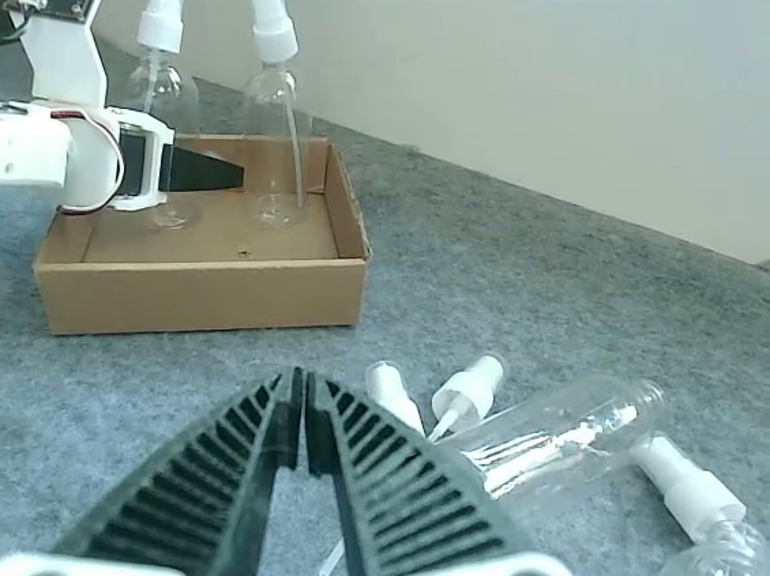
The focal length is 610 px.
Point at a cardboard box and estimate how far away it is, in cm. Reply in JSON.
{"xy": [113, 274], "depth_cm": 28.1}
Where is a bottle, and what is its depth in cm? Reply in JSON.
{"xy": [277, 131], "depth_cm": 37.1}
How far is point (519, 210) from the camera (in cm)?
44.8
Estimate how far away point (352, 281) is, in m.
0.307
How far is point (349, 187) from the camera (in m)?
0.366
